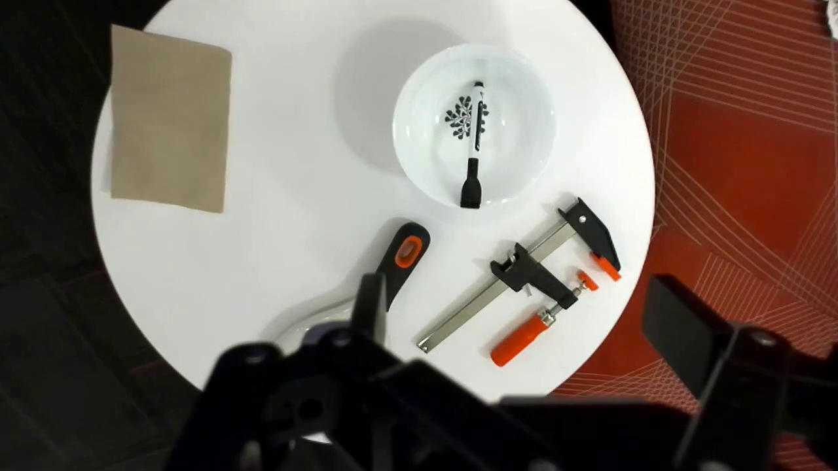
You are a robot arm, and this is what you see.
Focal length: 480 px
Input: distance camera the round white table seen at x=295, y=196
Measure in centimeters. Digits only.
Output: 50.0
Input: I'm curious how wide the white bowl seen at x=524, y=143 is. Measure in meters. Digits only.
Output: 0.149
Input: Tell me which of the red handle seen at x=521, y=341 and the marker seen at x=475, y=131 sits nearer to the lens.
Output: marker
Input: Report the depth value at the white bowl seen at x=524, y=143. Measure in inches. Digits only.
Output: 19.0
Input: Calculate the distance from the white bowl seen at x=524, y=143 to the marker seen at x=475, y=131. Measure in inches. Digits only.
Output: 2.0
